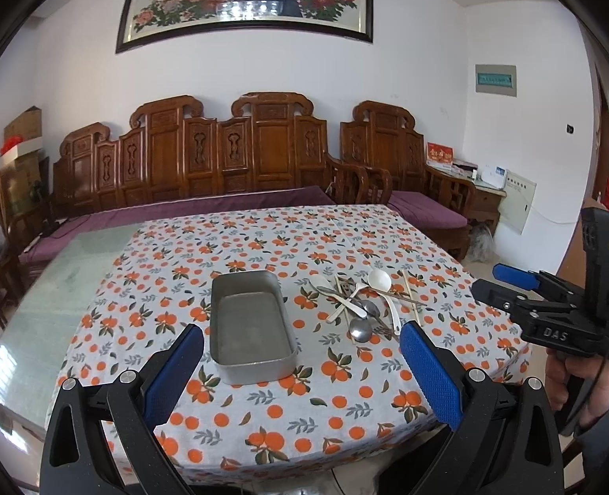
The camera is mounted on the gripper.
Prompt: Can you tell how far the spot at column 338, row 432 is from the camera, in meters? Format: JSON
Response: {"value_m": 0.246}

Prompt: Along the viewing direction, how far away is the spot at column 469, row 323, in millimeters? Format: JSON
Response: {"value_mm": 414}

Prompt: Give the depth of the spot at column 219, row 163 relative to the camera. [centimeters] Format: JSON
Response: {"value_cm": 138.4}

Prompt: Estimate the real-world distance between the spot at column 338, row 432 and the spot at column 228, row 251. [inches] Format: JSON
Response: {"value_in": 20.0}

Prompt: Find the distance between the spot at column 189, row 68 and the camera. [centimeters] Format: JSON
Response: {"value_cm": 112.3}

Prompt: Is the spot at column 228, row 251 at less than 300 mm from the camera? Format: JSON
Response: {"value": false}

